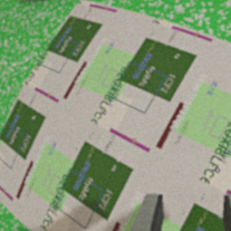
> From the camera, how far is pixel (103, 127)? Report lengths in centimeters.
about 21.1 centimeters
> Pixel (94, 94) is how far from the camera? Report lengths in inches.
about 8.8 inches
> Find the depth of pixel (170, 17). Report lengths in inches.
about 8.6 inches
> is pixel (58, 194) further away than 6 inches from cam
yes
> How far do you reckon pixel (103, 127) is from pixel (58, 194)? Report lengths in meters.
about 0.065 meters
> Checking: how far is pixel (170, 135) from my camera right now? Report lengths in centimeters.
about 18.6 centimeters
